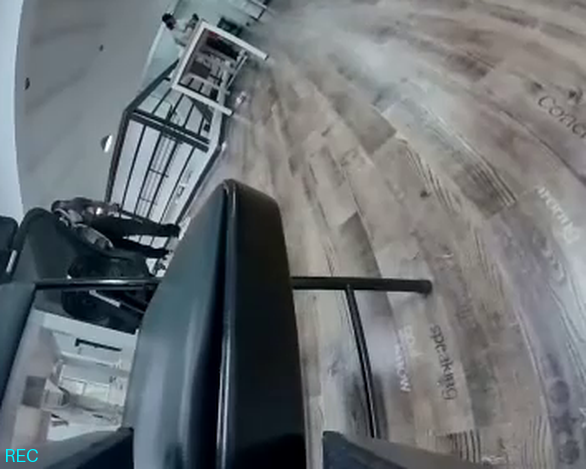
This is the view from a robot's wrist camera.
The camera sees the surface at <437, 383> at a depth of 1.2 ft.
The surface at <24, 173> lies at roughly 6.9 ft from the camera.
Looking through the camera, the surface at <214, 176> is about 7.6 ft away.
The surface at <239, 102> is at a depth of 9.1 ft.
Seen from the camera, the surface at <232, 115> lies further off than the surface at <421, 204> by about 7.4 ft.
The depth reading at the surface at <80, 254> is 2.9 ft.
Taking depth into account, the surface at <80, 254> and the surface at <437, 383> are 4.4 ft apart.
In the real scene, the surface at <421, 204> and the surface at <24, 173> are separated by 12.8 ft, point to point.
